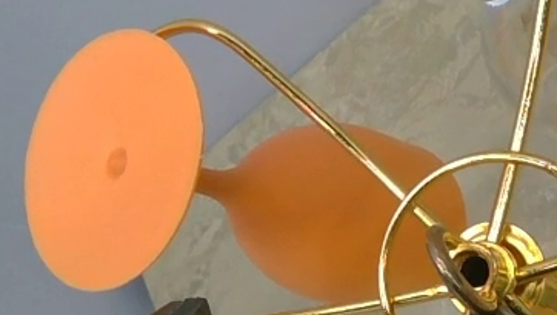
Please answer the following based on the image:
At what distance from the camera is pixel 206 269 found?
2.036ft

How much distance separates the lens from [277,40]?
57.8 cm

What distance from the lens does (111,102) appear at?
0.204 m

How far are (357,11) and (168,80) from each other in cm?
41.7

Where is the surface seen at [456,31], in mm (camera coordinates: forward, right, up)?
(525, 143, 101)

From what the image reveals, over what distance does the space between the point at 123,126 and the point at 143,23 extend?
329mm

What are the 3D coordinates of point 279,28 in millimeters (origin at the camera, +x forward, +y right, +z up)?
(568, 3, 107)

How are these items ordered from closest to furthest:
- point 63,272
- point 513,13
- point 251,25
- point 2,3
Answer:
point 63,272
point 513,13
point 2,3
point 251,25

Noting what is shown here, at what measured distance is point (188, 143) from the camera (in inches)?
7.17

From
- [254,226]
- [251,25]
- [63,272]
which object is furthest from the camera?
[251,25]

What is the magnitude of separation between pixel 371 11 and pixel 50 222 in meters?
0.422

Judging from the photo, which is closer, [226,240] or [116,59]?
[116,59]

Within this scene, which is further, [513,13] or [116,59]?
[513,13]

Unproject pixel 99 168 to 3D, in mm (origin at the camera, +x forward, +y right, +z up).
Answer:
(204, -52, -4)

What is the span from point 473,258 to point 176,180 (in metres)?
0.082

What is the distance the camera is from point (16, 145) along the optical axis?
0.561 meters

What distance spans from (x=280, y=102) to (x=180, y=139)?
0.434 meters

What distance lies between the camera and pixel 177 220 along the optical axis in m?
0.178

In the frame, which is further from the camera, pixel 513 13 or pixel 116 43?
pixel 513 13

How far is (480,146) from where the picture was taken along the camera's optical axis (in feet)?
1.610

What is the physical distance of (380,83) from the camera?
55.6cm

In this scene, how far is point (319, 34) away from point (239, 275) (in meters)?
0.224

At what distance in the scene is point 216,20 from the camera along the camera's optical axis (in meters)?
0.536
